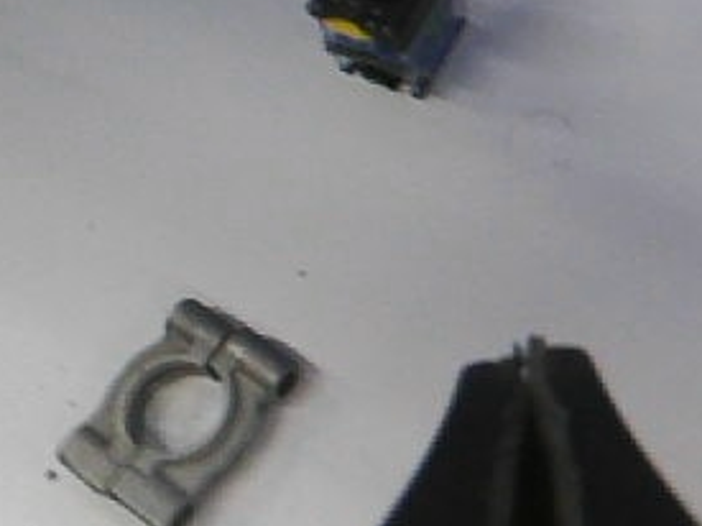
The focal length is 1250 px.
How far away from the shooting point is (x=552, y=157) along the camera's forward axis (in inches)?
14.11

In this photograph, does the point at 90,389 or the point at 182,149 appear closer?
the point at 90,389

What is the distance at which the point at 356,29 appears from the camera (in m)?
0.347

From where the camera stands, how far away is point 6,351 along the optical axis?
1.222 feet

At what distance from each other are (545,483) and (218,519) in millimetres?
253

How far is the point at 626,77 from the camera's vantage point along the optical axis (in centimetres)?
36.4

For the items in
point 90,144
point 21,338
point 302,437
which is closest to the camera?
point 302,437

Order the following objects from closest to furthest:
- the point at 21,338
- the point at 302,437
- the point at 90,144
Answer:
the point at 302,437
the point at 21,338
the point at 90,144

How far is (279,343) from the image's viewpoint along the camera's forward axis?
0.353m

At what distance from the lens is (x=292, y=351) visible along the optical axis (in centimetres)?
35.2

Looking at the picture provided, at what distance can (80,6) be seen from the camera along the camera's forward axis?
42.4 cm

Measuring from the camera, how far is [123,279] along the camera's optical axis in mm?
374

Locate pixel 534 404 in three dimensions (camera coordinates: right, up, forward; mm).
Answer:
(15, -11, 102)

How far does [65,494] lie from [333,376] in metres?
0.074

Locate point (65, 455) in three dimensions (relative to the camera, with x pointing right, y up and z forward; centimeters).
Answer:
(-7.2, -4.8, 34.2)

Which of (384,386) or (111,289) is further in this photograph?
(111,289)

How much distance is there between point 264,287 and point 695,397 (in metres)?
0.123

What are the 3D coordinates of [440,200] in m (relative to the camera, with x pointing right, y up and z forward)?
(0.025, 0.018, 0.361)

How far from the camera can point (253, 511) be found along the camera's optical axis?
13.20 inches

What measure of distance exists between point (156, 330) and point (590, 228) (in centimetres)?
12.4

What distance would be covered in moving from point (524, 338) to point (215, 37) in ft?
0.477

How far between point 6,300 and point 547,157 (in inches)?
6.30
